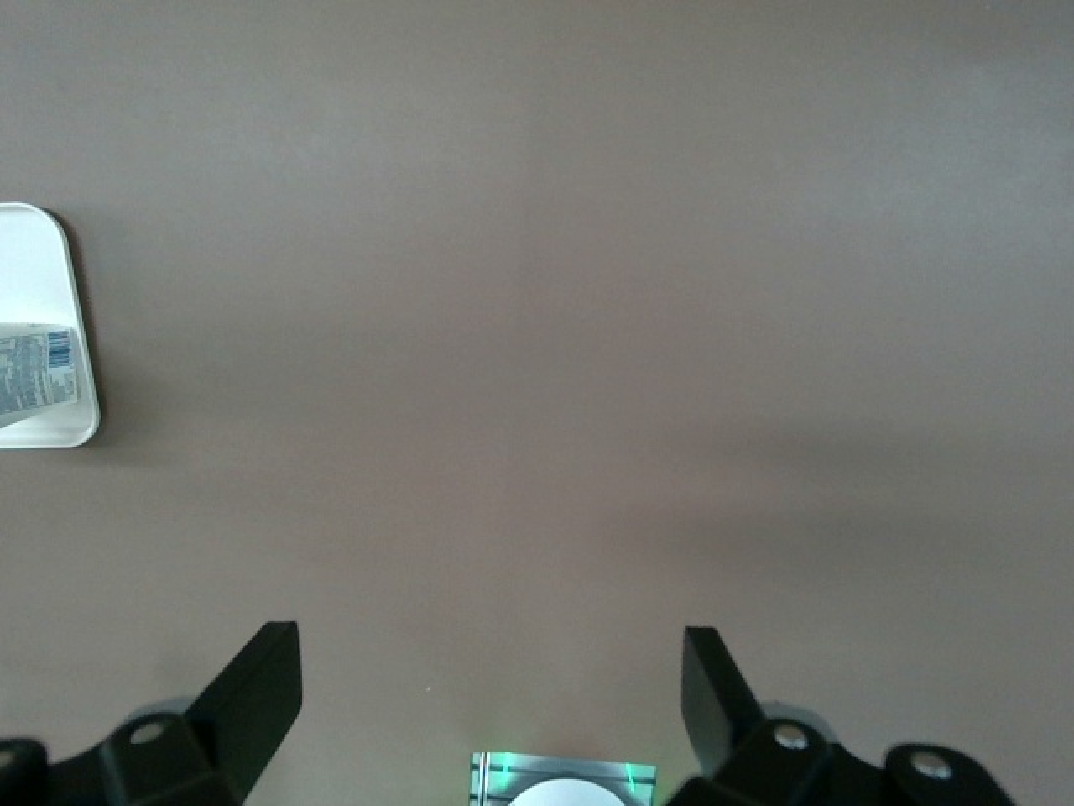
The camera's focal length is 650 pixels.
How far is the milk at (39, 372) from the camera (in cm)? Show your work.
True span ≈ 7.3 cm
Edge pixels: (39, 326), (39, 410)
Span in pixels = 410 − 326 = 84 px
Depth = focal length × true span ÷ span in pixels = 650 × 7.3 ÷ 84 = 56.5 cm
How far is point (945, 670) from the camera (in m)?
0.640
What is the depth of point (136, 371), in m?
0.599
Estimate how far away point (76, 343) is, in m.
0.587
